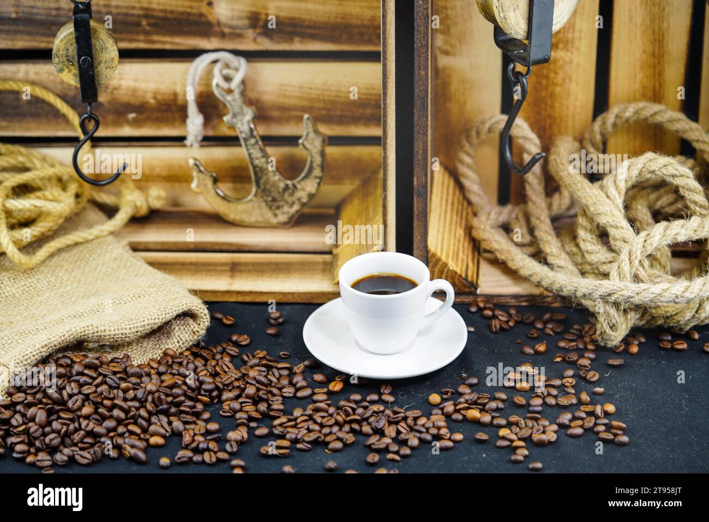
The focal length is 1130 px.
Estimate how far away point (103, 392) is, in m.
0.813
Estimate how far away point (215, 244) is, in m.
0.990
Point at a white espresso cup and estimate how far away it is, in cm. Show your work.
Position in the image: (390, 309)
Opposite edges: (343, 303), (452, 299)
Apparent size = √((452 − 343)² + (303 − 299)²) = 109 px
Actual size ≈ 8.2 cm
Depth = focal length × actual size / apparent size = 1130 × 8.2 / 109 = 85.0 cm
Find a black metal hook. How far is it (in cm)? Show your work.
Position in the image: (511, 122)
Opposite edges: (512, 61), (517, 172)
Apparent size = √((517 − 512)² + (172 − 61)²) = 111 px
Actual size ≈ 8.4 cm
Depth = focal length × actual size / apparent size = 1130 × 8.4 / 111 = 85.5 cm
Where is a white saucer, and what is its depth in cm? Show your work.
Position in the image: (376, 366)
Opposite edges: (302, 339), (463, 347)
Apparent size = √((463 − 302)² + (347 − 339)²) = 161 px
Actual size ≈ 12.2 cm
Depth = focal length × actual size / apparent size = 1130 × 12.2 / 161 = 85.6 cm
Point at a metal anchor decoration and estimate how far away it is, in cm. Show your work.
Position in the image: (264, 179)
Opposite edges: (223, 70), (287, 225)
Apparent size = √((287 − 223)² + (225 − 70)²) = 168 px
Actual size ≈ 14.5 cm
Depth = focal length × actual size / apparent size = 1130 × 14.5 / 168 = 97.5 cm
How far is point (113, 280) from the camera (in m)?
0.923
